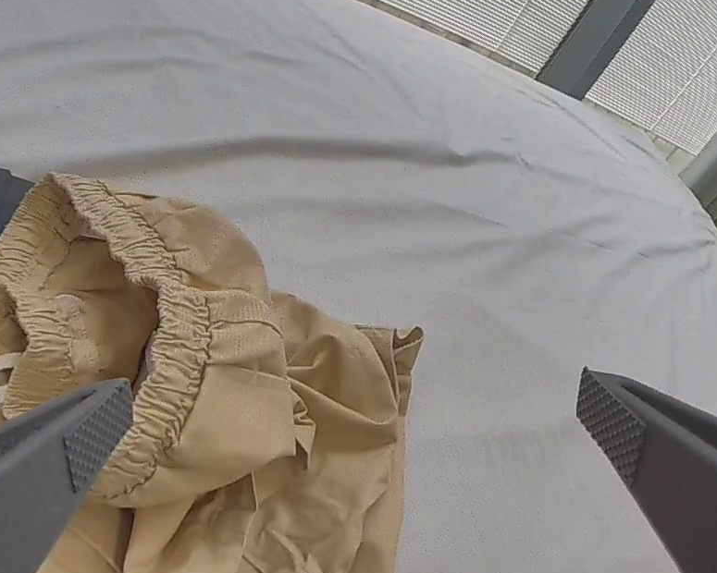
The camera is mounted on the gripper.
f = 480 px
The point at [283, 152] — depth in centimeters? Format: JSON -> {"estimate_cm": 50.0}
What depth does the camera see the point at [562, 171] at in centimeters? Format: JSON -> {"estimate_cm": 84.6}
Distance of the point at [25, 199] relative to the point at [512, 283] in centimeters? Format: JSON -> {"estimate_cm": 49.4}
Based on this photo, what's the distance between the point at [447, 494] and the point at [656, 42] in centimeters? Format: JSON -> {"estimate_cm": 145.8}
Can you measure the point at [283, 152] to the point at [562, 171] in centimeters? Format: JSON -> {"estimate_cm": 58.7}
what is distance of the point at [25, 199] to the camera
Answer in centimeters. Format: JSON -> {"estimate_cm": 26.3}
